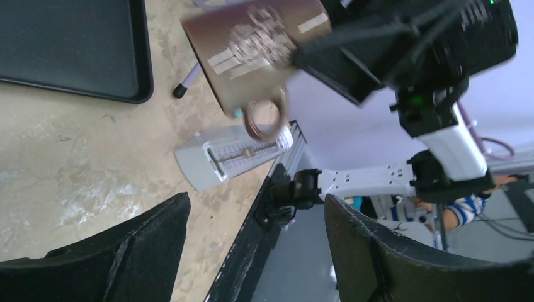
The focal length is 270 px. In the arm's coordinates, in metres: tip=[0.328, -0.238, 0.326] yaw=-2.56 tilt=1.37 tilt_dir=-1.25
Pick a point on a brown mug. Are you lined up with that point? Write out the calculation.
Brown mug: at (245, 37)
Going straight down, the gripper lands at: (50, 233)
Gap right in the picture ≈ -0.022 m, after correcting for the viewing angle (in raw pixels, the point is right of the landing spot)
Gap up in the picture ≈ 0.096 m
Picture right, in the arm's axes = (cos(yaw), sin(yaw)) = (cos(-2.56), sin(-2.56)) = (-0.836, -0.549)
Picture up, in the arm's axes = (-sin(yaw), cos(yaw)) = (0.549, -0.836)
Move = gap right · picture right + gap up · picture up = -0.022 · (-0.836, -0.549) + 0.096 · (0.549, -0.836) = (0.071, -0.068) m
Target = tip + move = (0.328, -0.238) + (0.071, -0.068) = (0.399, -0.306) m
Length of the move = √(0.071² + (-0.068)²) = 0.098 m
Lined up (within 0.02 m)? 0.098 ≥ 0.02, so no
